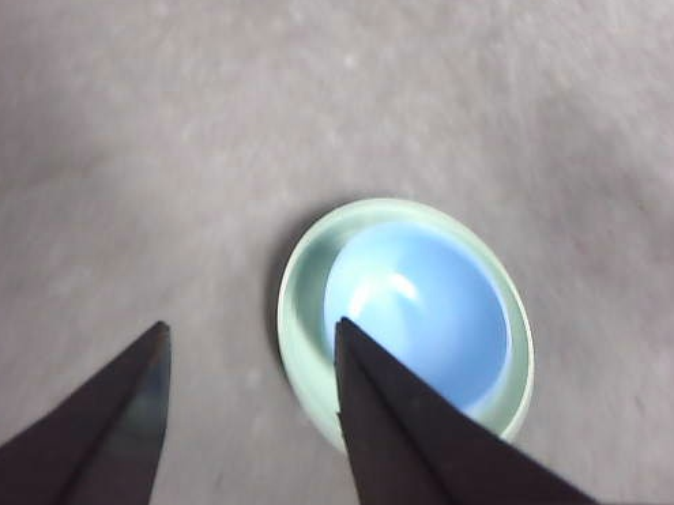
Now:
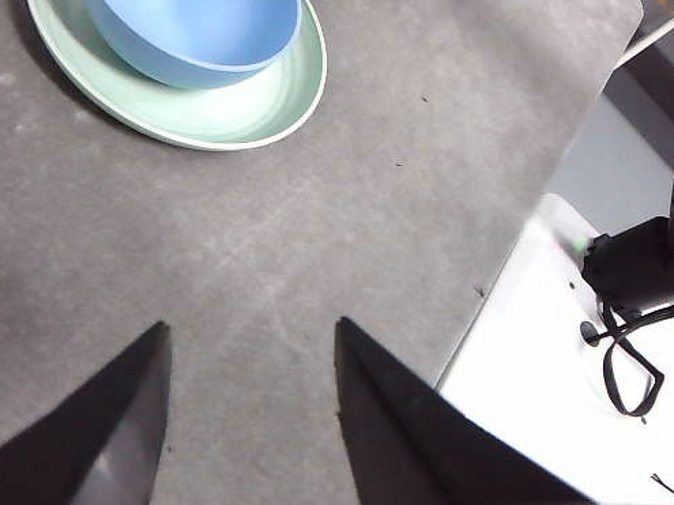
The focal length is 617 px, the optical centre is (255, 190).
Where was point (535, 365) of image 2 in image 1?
out of view
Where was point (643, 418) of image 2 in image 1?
out of view
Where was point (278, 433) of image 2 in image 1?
out of view
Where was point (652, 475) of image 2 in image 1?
out of view
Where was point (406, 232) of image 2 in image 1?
out of view
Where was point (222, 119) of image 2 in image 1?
hidden
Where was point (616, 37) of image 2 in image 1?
out of view
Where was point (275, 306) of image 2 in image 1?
out of view
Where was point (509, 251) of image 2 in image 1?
out of view
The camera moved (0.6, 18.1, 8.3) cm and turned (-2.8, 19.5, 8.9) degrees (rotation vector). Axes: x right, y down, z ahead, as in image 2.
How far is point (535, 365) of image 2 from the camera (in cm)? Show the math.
Same point in image 1: out of view, so can't triangulate
Depth: about 43.5 cm
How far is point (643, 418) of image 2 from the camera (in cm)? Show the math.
Same point in image 1: out of view, so can't triangulate
Depth: about 46.5 cm
